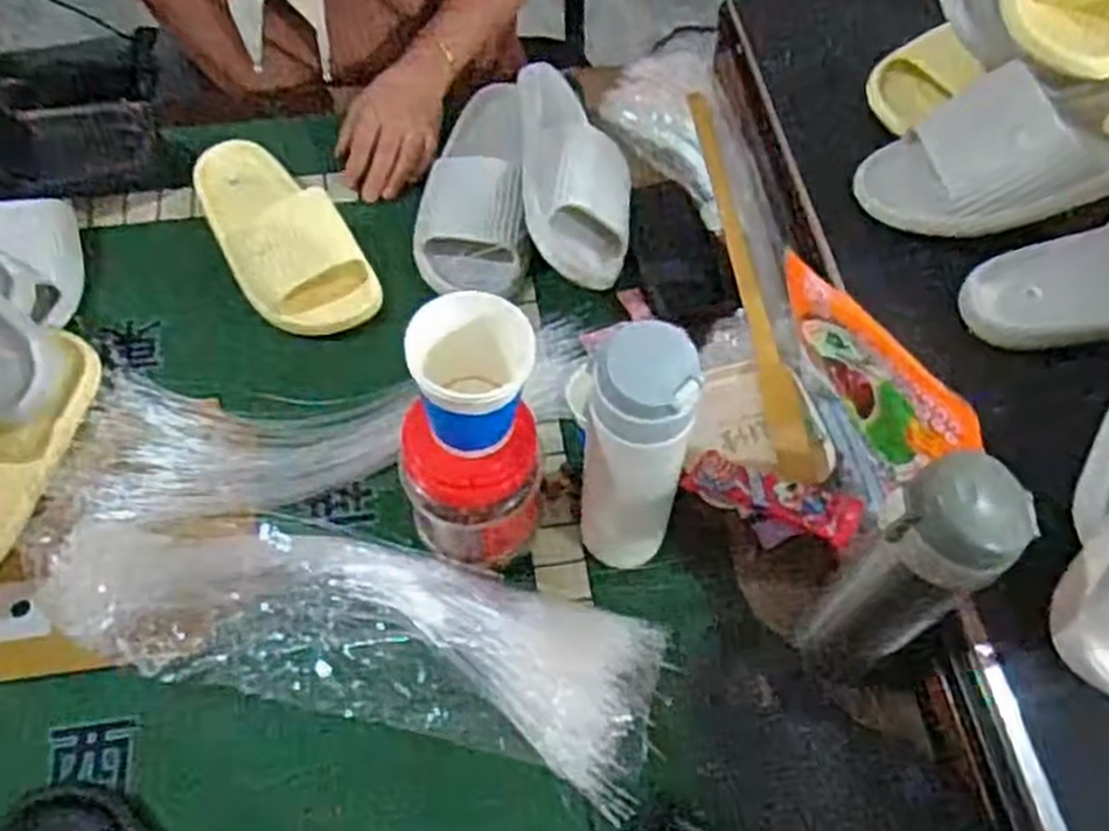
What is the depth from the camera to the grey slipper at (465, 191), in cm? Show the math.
Edges: (495, 83), (495, 295)
Actual size parallel to the image plane ≈ 19.4 cm
Apparent size = 295 - 83 = 212 px
Focal length ≈ 940 px
Distance = focal length × actual size / apparent size = 940 × 19.4 / 212 = 86.0 cm
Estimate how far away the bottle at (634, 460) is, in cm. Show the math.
Edges: (654, 320), (617, 569)
Actual size parallel to the image plane ≈ 16.2 cm
Apparent size = √((654 - 617)² + (569 - 320)²) = 252 px
Distance = focal length × actual size / apparent size = 940 × 16.2 / 252 = 60.4 cm
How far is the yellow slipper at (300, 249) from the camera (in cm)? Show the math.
Edges: (227, 140), (339, 333)
Actual size parallel to the image plane ≈ 20.2 cm
Apparent size = √((339 - 227)² + (333 - 140)²) = 223 px
Distance = focal length × actual size / apparent size = 940 × 20.2 / 223 = 85.1 cm
